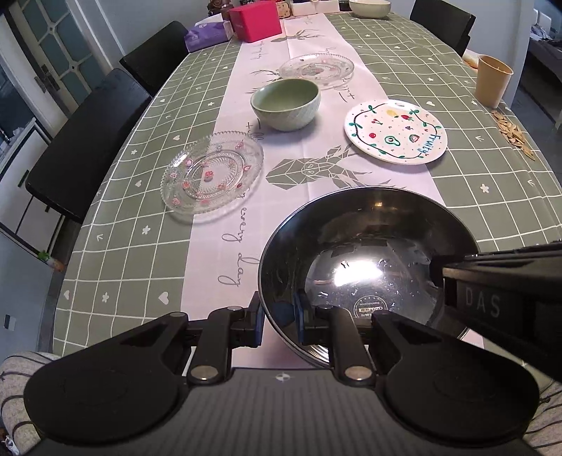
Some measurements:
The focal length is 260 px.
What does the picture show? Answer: A black gripper is at a large dark bowl on a table covered with a green checked cloth and a pale runner, with plates, a green bowl and a paper cup further back.
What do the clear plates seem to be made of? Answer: Clear glass or plastic
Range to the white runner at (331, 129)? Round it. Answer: 0.34 metres
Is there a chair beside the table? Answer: Yes, there is.
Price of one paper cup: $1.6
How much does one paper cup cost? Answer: One paper cup costs $1.6.
